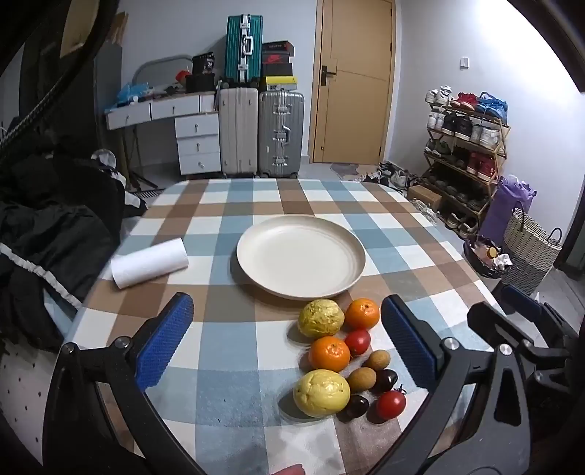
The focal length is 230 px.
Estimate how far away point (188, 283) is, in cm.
29.4
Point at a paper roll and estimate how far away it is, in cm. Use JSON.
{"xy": [148, 265], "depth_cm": 27.4}
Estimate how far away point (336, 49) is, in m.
1.729
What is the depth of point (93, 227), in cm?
41.9
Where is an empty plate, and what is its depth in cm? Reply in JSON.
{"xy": [300, 255], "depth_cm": 34.5}
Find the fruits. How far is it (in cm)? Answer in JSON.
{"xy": [339, 358], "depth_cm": 18.7}
